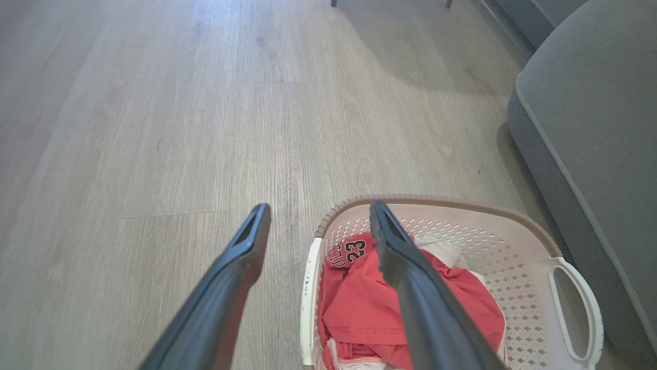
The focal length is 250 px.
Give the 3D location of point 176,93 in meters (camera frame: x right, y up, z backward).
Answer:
(-0.339, 0.186, -0.559)

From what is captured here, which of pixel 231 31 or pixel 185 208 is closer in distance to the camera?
pixel 185 208

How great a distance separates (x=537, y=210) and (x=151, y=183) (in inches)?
29.29

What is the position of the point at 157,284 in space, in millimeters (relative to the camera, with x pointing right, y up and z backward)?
(-258, -165, -373)

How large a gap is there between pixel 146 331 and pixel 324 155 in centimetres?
40.0

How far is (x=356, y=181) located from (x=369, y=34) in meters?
0.473

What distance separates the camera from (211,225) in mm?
425

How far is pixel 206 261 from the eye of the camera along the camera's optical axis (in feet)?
1.296

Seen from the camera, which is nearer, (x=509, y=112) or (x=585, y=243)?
(x=585, y=243)

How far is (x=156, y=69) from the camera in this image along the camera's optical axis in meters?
0.589

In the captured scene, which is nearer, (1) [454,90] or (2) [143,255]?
(2) [143,255]

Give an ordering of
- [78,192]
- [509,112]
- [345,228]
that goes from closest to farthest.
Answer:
[345,228] → [78,192] → [509,112]

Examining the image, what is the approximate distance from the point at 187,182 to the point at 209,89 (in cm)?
23.8

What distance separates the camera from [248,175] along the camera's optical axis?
0.477 meters

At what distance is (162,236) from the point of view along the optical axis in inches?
16.14

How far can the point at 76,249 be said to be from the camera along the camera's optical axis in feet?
1.288

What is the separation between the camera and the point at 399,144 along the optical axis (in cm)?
53.9

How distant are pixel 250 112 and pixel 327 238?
0.361m

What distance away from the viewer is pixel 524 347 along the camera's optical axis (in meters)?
0.295

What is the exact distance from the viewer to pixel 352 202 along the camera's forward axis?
11.97 inches

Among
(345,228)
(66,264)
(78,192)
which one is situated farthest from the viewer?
(78,192)

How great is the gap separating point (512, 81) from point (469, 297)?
0.621 m

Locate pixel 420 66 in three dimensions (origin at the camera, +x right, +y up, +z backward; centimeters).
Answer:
(25.0, 29.5, -66.4)
